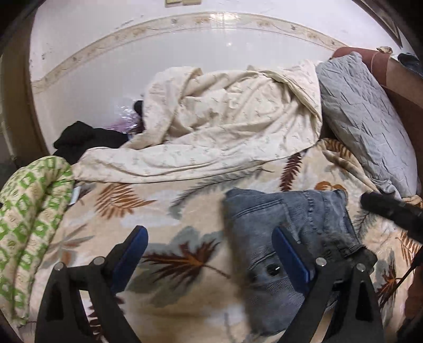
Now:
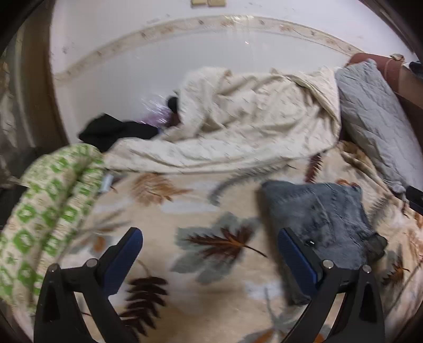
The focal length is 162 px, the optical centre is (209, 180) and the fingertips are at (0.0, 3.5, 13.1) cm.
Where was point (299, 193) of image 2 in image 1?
[266, 205]
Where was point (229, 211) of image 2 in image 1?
[190, 224]
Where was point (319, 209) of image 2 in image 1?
[289, 227]
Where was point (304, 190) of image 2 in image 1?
[273, 201]
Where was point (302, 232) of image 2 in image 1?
[264, 256]
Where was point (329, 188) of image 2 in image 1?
[304, 197]
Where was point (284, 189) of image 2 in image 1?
[248, 201]
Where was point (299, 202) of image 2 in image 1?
[265, 218]
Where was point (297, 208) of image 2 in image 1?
[261, 224]
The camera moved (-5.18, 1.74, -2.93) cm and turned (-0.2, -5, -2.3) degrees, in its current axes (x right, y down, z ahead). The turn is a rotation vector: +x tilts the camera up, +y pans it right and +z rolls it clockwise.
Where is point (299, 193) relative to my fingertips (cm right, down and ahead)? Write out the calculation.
Same point in image 1: (266, 205)
Lens distortion: too large to triangulate
Depth by eye ~ 24.7 cm
Right of the camera ~ 15.5 cm
Down from the camera ~ 2.2 cm
From the fingertips = (right, down, depth) - fingertips = (15.5, 2.2, 24.7) - (0.0, 3.5, 13.1) = (15.5, -1.3, 11.6) cm
Would the fingertips close on that exact spot? no
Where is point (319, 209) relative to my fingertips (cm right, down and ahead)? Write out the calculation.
Same point in image 1: (289, 227)
Lens distortion: large, but it mostly cancels out here
Without the rotation = (289, 227) rotated by (0.2, 5, 2.3) degrees = (305, 232)
Disparity in y = 232 - 209 = 23 px
Pixels from centre = 232 - 180 = 52 px
Depth = (focal length * move down - pixels from centre * move ahead) / disparity = (162 * 1.74 - 52 * (-2.93)) / 23 = (281.88 - (-152.36)) / 23 = 434.24 / 23 = 18.9 cm
Right of the camera ~ 15.8 cm
Down from the camera ~ 4.2 cm
From the fingertips = (right, down, depth) - fingertips = (15.8, 4.2, 18.9) - (0.0, 3.5, 13.1) = (15.8, 0.7, 5.8) cm
Would the fingertips close on that exact spot? no
